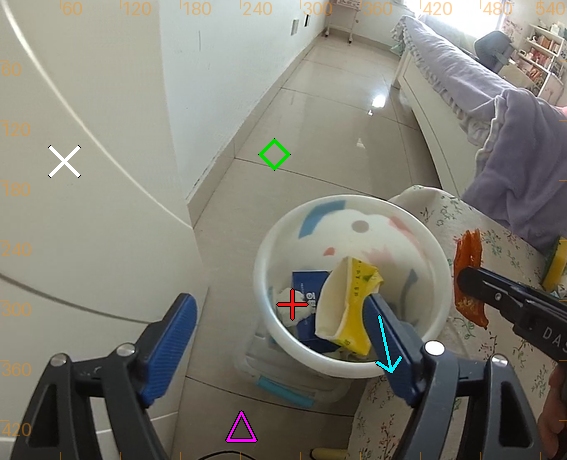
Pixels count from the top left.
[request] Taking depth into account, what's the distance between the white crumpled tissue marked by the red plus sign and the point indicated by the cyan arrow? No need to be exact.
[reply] Approximately 0.21 metres.
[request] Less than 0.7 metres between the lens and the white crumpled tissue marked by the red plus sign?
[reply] Yes.
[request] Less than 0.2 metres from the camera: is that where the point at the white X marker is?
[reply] Yes.
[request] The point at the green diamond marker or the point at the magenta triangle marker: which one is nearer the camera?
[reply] The point at the magenta triangle marker.
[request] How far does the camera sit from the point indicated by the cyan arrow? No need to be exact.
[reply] Approximately 0.07 metres.
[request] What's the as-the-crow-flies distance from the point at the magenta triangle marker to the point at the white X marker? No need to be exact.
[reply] Approximately 0.47 metres.
